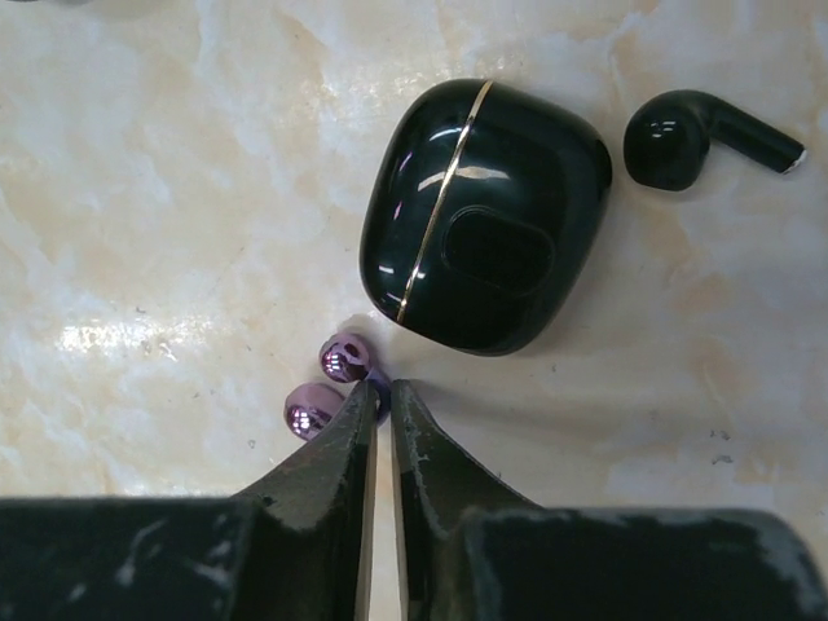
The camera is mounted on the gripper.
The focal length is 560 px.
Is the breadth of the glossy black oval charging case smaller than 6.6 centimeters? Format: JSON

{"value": true}

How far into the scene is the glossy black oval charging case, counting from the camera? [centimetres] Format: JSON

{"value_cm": 10}

